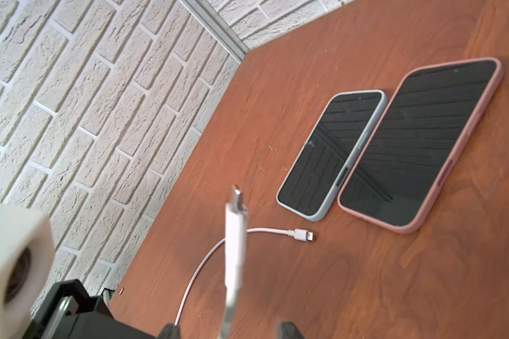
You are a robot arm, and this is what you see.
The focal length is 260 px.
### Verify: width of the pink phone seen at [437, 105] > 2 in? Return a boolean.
true

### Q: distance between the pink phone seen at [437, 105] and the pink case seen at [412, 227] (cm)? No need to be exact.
11 cm

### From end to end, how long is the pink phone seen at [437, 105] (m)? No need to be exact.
0.15 m

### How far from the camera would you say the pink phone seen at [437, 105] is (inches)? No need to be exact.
9 in

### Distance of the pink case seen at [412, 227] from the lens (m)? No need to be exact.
0.20 m

